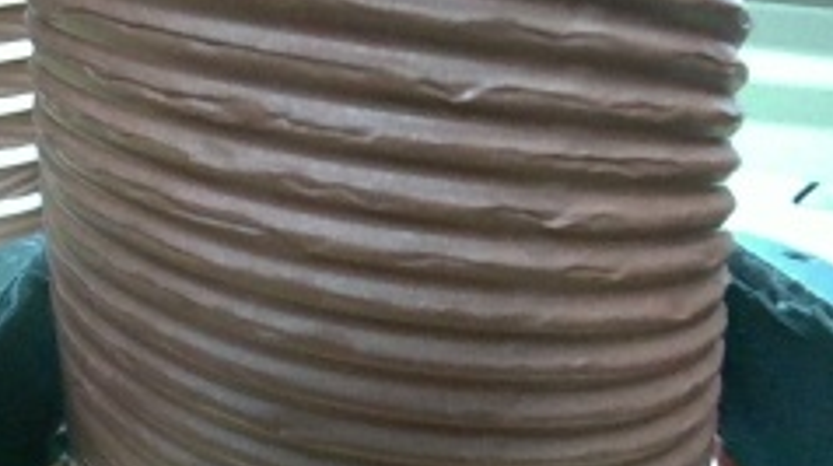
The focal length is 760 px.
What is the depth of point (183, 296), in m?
0.060
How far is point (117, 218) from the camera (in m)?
0.062
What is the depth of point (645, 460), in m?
0.065
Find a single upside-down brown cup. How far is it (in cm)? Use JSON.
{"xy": [386, 247], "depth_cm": 5.5}
